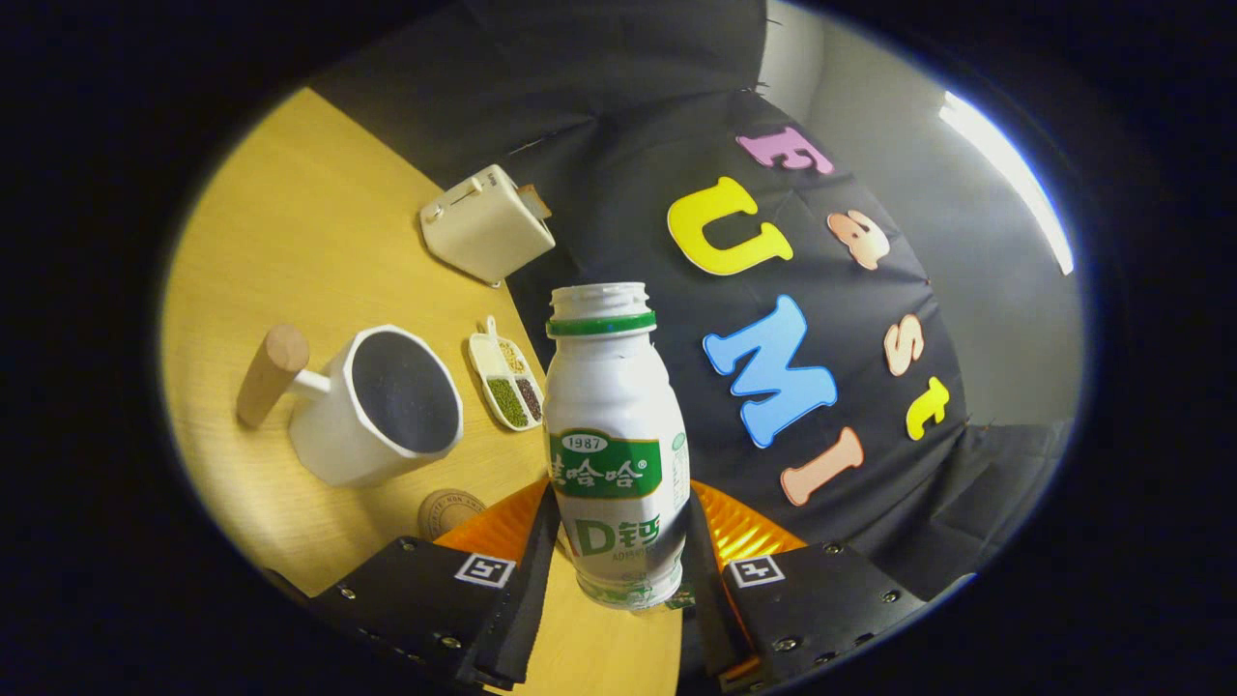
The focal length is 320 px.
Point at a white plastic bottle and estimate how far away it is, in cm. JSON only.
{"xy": [615, 435], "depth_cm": 9.4}
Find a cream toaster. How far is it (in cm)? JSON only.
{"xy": [486, 224], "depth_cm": 42.6}
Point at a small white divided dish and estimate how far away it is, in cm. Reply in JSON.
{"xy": [504, 382], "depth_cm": 45.0}
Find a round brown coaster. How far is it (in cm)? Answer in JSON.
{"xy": [447, 510], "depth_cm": 20.0}
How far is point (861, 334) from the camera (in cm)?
75.5
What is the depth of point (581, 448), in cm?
9.6
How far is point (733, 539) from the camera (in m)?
0.084
